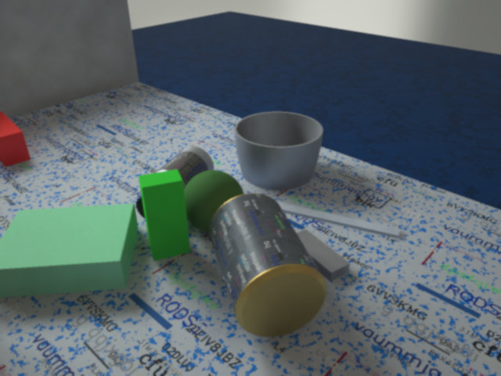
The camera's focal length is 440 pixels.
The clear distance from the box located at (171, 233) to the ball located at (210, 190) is 0.4 centimetres.
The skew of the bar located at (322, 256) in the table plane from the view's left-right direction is 56 degrees.
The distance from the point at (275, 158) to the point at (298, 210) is 6.7 centimetres.
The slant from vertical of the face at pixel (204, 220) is 3 degrees.
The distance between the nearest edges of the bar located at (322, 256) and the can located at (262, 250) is 1.5 centimetres.
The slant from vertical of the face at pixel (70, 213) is 90 degrees.
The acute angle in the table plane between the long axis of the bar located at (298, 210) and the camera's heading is 67 degrees.
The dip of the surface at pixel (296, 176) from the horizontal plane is 79 degrees.
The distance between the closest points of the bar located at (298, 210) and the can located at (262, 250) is 6.7 centimetres.
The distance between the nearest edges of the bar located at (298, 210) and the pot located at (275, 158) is 2.9 centimetres.
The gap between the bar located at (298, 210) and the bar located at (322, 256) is 3.5 centimetres.
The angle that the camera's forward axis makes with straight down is 59 degrees.
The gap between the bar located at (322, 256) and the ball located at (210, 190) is 5.4 centimetres.
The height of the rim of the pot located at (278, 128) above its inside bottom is 6.1 centimetres.
